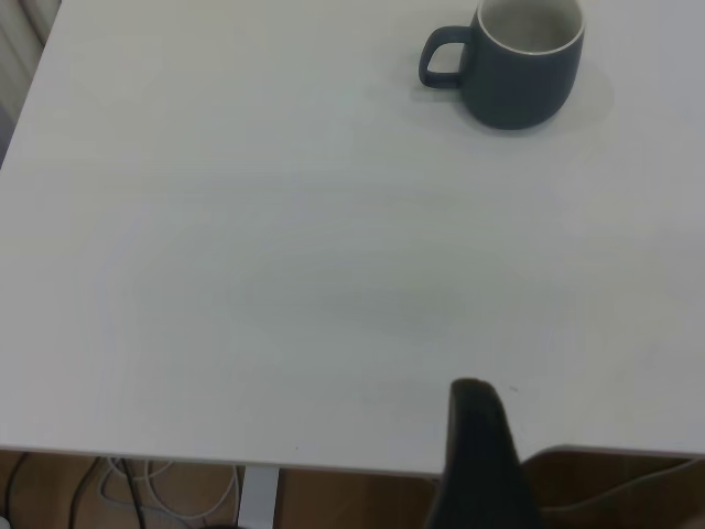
1. Tell me the distance between the camera and the spot at x=238, y=51. Answer in meters.
Measured from the camera, the spot at x=238, y=51 is 0.599 m away.
2. At what distance from the camera does the spot at x=342, y=207 appear? Answer in meters.
Along the camera's viewing axis, the spot at x=342, y=207 is 0.528 m out.
3. Where along the depth axis is the spot at x=65, y=228, counting from the camera? Answer in meters.
The distance from the camera to the spot at x=65, y=228 is 0.525 m.
4. Work out how far the spot at x=235, y=450 is from the spot at x=65, y=228. Answer in meters.
The actual distance between the spot at x=235, y=450 and the spot at x=65, y=228 is close to 0.223 m.
5. Depth reading at the spot at x=602, y=174? Answer in meters.
Measured from the camera, the spot at x=602, y=174 is 0.537 m away.
